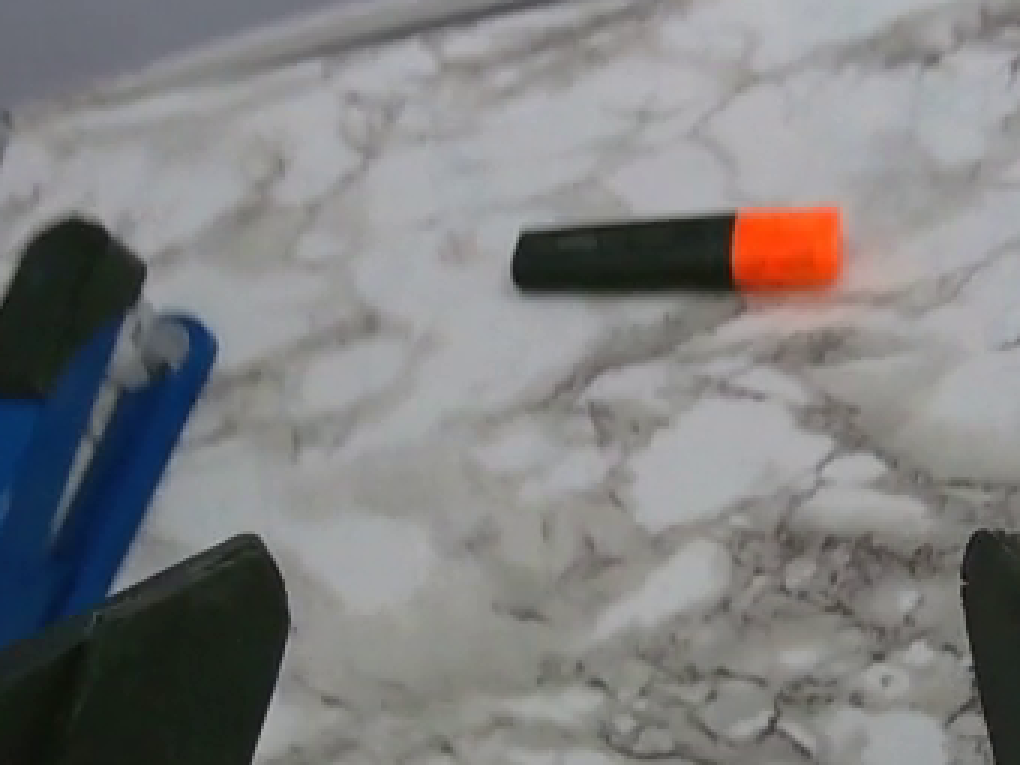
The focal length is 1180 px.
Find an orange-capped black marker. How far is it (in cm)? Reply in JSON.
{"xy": [751, 247], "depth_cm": 36.1}
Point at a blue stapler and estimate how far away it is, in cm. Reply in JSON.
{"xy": [85, 385], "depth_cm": 33.6}
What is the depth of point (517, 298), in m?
0.386
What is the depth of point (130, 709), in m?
0.107
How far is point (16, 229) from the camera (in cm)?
45.2
